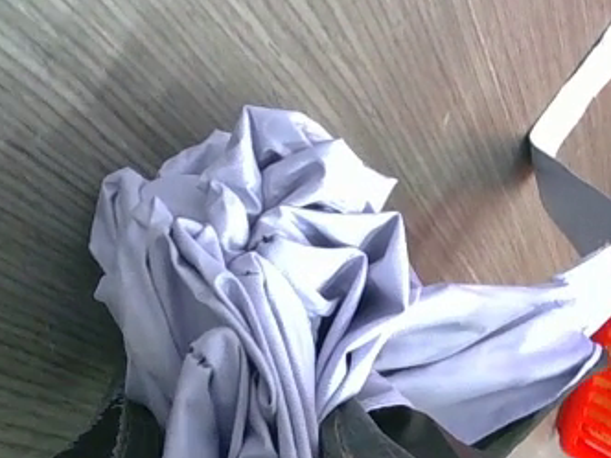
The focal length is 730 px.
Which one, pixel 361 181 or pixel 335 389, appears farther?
pixel 361 181

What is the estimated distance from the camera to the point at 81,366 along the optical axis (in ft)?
0.465

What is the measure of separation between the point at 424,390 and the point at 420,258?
8.2 cm

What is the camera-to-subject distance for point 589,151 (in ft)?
1.300

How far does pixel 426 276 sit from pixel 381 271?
5.38 inches

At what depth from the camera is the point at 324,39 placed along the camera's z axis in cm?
17.8

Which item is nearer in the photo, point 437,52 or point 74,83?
point 74,83

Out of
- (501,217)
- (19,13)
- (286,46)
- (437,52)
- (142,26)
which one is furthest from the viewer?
(501,217)

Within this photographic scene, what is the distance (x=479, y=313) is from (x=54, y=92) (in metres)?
0.127

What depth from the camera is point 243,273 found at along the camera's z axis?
11.6 cm

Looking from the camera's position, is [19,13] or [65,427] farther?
[65,427]

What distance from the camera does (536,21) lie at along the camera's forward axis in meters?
0.281

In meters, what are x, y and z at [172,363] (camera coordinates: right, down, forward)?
(-0.022, 0.022, 0.117)

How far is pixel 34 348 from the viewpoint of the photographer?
0.429 ft

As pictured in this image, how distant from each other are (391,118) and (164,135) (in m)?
0.089

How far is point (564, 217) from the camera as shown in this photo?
0.339m

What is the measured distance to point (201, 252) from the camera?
0.115m

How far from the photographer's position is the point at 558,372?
0.221 m

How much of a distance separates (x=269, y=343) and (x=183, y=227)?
0.024 meters

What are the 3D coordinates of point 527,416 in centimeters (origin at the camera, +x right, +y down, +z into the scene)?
(6.6, 5.6, 21.5)

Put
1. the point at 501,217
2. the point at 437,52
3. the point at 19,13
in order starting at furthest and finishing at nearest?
the point at 501,217
the point at 437,52
the point at 19,13

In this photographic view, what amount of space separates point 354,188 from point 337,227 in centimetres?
1.2

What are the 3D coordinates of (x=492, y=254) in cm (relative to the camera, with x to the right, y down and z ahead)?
(8.2, 1.2, 32.4)
